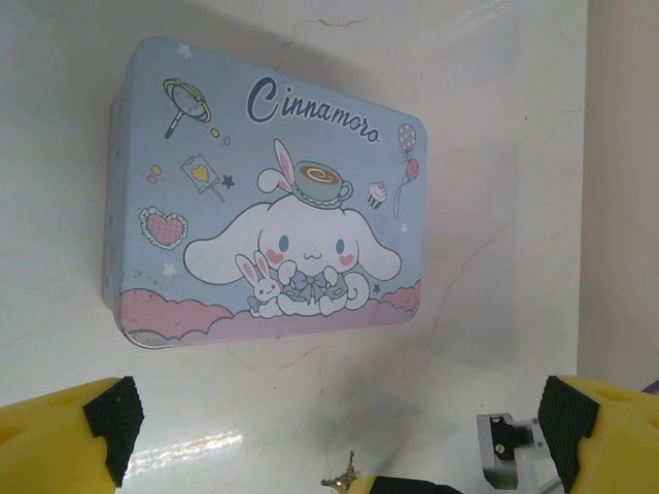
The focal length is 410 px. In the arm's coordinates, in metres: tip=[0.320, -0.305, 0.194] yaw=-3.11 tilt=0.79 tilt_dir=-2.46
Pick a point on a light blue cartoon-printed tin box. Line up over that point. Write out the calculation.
Light blue cartoon-printed tin box: at (266, 190)
Where the gripper would land: (189, 329)
Offset right in the image: about 0.037 m
Offset up in the image: about 0.062 m
Image right, in the arm's axes = (cos(yaw), sin(yaw)) = (cos(-3.11), sin(-3.11)) = (-1.000, -0.032)
Image up, in the arm's axes = (-sin(yaw), cos(yaw)) = (0.032, -1.000)
Move = offset right * image right + offset up * image up = 0.037 * (-1.000, -0.032) + 0.062 * (0.032, -1.000) = (-0.035, -0.063) m
Goal = tip + move = (0.320, -0.305) + (-0.035, -0.063) = (0.285, -0.368) m
Length of the move = sqrt((-0.035)^2 + (-0.063)^2) = 0.072 m
Lined up before moving (within 0.02 m)? 0.072 >= 0.02, so no
